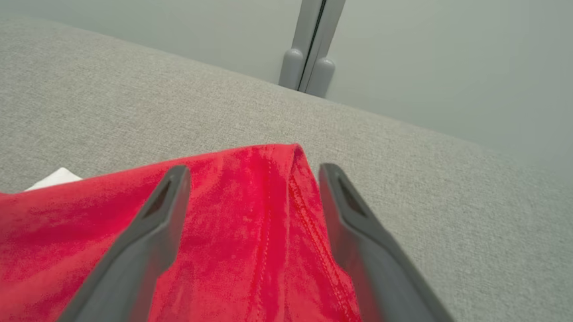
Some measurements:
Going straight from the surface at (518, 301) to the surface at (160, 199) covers 258 millimeters.
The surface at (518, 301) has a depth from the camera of 241 millimeters.
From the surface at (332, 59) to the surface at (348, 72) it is 42 millimeters.
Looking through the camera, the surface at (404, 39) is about 616 millimeters away.
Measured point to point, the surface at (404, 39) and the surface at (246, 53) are 312 millimeters apart.
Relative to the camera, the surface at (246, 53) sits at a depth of 701 millimeters.
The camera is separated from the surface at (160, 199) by 89 millimeters.
